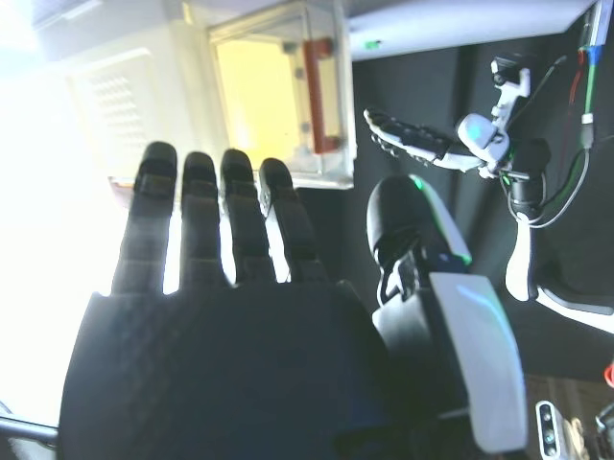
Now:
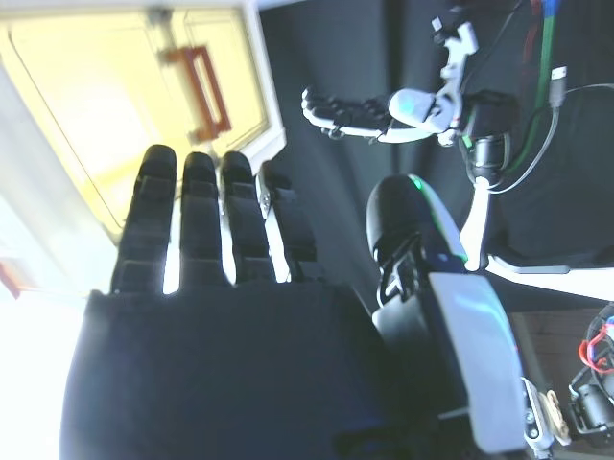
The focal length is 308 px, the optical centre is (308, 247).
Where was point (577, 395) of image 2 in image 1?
[603, 427]
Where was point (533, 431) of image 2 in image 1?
[551, 451]
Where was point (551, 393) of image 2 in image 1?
[576, 421]
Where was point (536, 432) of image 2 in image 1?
[554, 452]
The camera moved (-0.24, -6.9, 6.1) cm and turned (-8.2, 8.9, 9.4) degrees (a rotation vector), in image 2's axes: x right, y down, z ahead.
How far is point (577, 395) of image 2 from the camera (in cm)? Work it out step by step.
Match in image 1: (603, 427)
Lens distortion: too large to triangulate
Depth ≈ 32.9 cm
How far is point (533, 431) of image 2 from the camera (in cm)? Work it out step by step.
Match in image 1: (551, 451)
Lens distortion: too large to triangulate
Depth ≈ 31.1 cm
